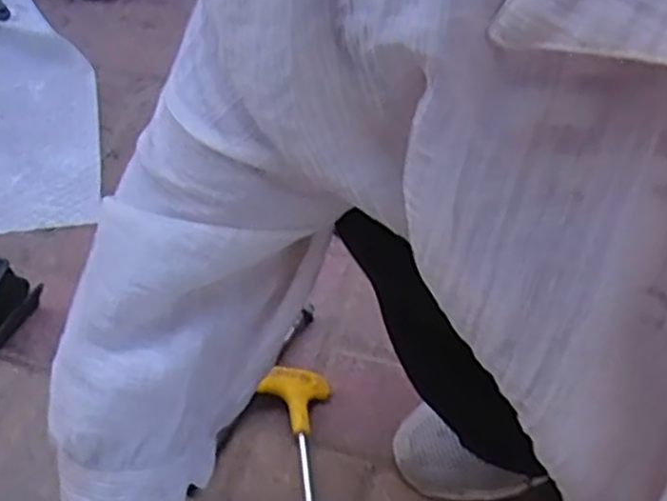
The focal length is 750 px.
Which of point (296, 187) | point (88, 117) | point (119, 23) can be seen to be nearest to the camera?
point (296, 187)

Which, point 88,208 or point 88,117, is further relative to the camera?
point 88,117

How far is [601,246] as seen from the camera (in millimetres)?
231

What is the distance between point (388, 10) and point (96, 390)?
22.5 cm

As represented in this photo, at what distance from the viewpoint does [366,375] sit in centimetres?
66.9

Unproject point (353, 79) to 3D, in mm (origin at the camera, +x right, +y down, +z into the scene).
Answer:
(6, -51, 227)

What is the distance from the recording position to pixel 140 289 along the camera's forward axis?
1.076 ft

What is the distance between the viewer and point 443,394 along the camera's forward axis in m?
0.567

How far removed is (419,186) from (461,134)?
0.020 metres

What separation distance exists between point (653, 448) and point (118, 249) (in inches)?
9.50

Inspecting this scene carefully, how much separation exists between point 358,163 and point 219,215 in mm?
83

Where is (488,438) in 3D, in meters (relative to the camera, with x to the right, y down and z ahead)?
(0.117, 0.142, 0.569)

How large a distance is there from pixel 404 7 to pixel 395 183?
0.057 meters

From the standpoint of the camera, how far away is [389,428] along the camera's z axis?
647 mm

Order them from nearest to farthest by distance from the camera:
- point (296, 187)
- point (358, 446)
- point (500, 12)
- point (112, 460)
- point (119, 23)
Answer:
point (500, 12) → point (296, 187) → point (112, 460) → point (358, 446) → point (119, 23)

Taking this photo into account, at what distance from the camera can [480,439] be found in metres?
0.567

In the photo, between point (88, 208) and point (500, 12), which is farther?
point (88, 208)

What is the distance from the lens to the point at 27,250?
2.417ft

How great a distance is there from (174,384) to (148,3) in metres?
0.813

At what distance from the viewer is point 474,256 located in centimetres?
24.2

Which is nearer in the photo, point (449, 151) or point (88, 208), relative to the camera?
point (449, 151)

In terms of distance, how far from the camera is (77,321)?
0.358 metres

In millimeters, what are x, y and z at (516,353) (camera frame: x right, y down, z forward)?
(64, 36, 266)
